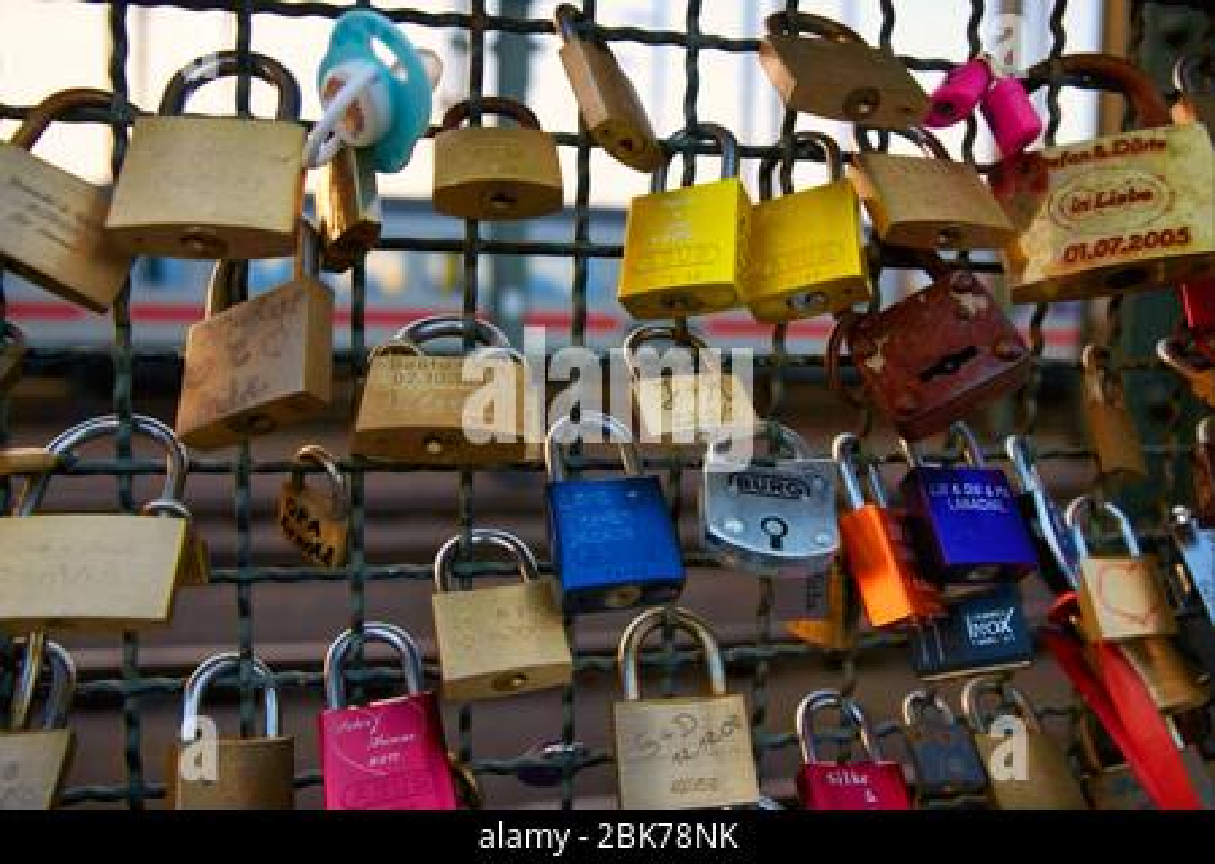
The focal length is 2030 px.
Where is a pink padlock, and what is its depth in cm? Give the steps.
Position in the image: (382, 738)
Opposite edges: (365, 625), (398, 808)
Size in the image = √((398 − 365)² + (808 − 625)²) = 186 px
True size ≈ 5.7 cm
Distance from the camera = focal length × true size ÷ size in the image = 2030 × 5.7 ÷ 186 = 62.2 cm
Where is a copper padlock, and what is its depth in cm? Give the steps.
Position in the image: (214, 174)
Opposite edges: (144, 252), (292, 79)
Size in the image = √((292 − 144)² + (252 − 79)²) = 228 px
True size ≈ 6.7 cm
Distance from the camera = focal length × true size ÷ size in the image = 2030 × 6.7 ÷ 228 = 59.7 cm
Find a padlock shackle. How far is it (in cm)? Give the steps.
Position in the image: (228, 71)
Opposite edges: (168, 82), (298, 82)
Size in the image = 298 − 168 = 130 px
True size ≈ 4.1 cm
Distance from the camera = focal length × true size ÷ size in the image = 2030 × 4.1 ÷ 130 = 64.0 cm
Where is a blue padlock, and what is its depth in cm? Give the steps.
Position in the image: (608, 527)
Opposite edges: (568, 417), (633, 606)
Size in the image = √((633 − 568)² + (606 − 417)²) = 200 px
True size ≈ 6.2 cm
Distance from the camera = focal length × true size ÷ size in the image = 2030 × 6.2 ÷ 200 = 62.9 cm
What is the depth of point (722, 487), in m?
0.656
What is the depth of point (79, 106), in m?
0.646
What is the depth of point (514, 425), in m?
0.641
